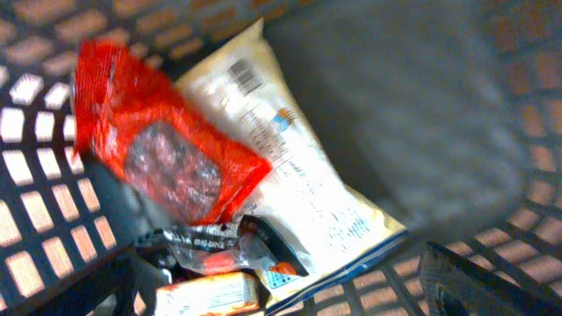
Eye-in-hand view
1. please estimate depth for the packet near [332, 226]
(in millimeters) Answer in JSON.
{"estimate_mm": 214}
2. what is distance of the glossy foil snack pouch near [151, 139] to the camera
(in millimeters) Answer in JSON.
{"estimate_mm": 200}
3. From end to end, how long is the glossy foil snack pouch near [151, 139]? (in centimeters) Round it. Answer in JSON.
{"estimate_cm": 15}
